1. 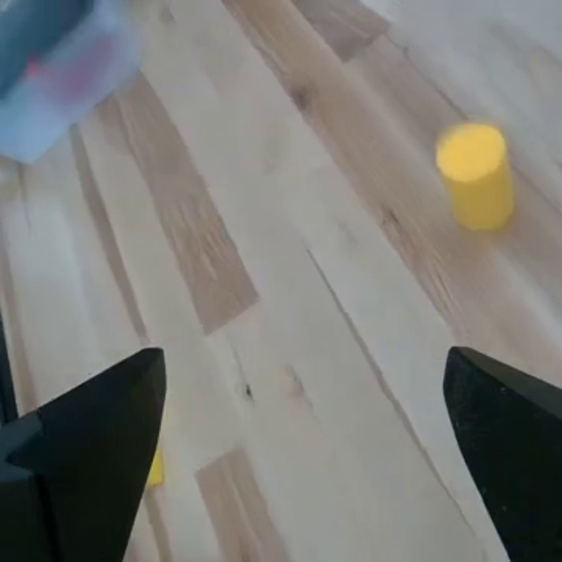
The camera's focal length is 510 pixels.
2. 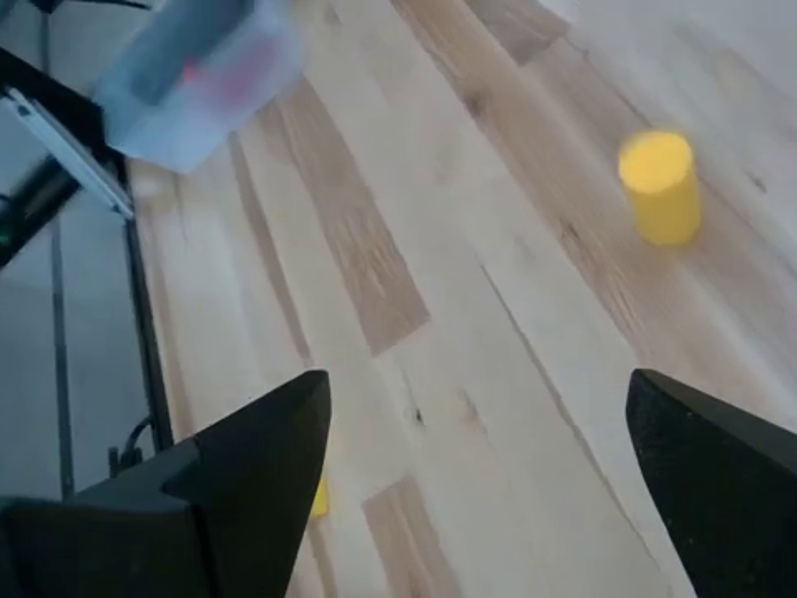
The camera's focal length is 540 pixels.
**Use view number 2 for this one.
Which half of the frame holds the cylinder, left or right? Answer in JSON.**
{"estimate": "right"}

